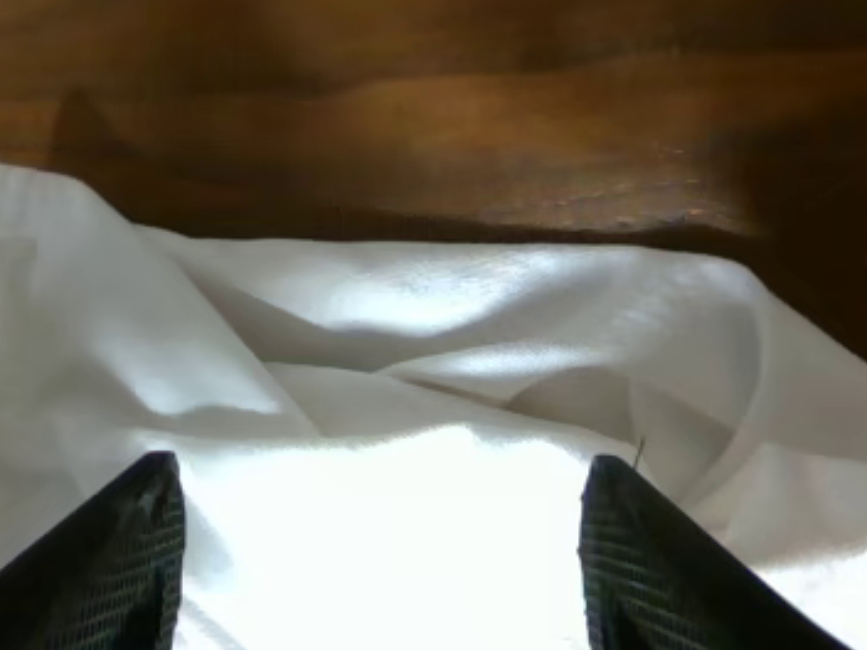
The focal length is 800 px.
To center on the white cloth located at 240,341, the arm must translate left.
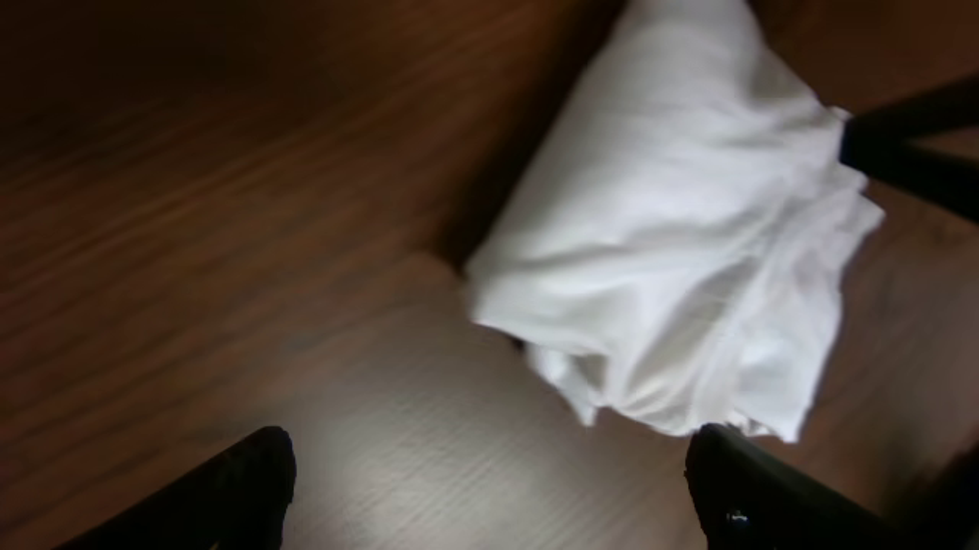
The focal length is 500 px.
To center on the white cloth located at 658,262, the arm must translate right.
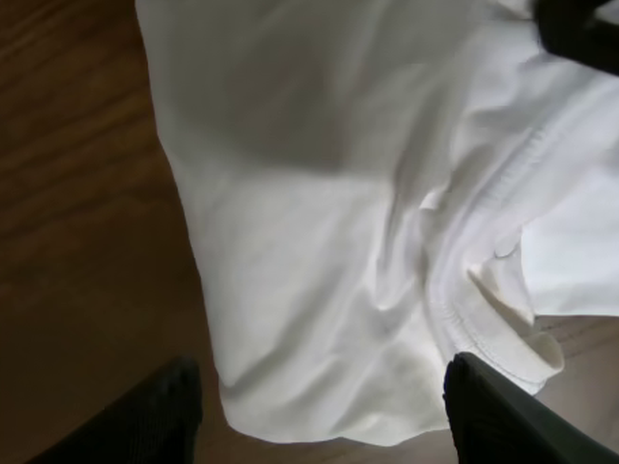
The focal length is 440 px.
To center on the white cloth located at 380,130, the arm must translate right.
